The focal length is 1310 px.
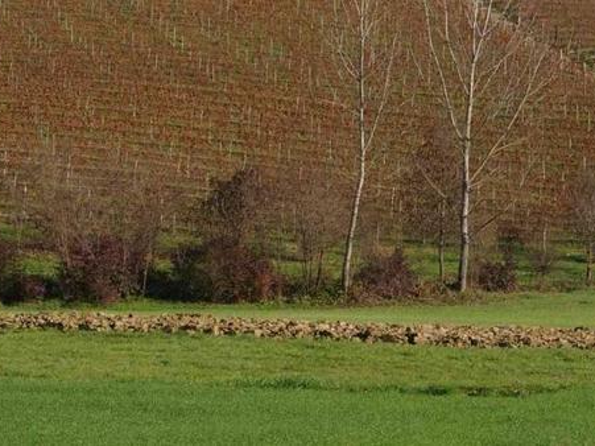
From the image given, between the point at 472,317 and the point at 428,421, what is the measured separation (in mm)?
24419

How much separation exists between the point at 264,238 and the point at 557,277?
13.5 meters

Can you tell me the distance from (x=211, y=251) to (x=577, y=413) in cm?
3529

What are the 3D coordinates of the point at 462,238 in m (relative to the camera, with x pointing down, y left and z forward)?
(0.60, -6.52, 51.64)

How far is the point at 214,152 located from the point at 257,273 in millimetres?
27661

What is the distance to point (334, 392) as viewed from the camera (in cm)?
1988

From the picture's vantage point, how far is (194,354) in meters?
25.6

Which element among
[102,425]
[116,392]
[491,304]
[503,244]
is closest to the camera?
[102,425]

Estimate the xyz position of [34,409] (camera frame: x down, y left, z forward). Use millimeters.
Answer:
(2365, 3314, 16959)

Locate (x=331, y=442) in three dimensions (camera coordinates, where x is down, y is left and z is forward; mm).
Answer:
(2315, -362, 13859)

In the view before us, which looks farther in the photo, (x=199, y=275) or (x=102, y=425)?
(x=199, y=275)

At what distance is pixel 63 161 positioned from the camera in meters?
70.8

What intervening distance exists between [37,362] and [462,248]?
29454 mm

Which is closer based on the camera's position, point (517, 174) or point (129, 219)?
point (129, 219)

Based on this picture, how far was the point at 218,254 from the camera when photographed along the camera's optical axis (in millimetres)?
50526

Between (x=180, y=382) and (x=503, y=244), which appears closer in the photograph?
(x=180, y=382)

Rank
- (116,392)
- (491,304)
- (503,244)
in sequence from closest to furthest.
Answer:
(116,392), (491,304), (503,244)

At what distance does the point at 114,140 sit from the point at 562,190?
1031 inches

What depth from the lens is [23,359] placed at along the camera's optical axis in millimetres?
24620

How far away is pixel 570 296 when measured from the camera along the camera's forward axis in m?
50.3

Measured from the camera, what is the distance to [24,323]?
3239 centimetres

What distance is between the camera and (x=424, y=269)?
60.1m

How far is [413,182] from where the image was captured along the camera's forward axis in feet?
215
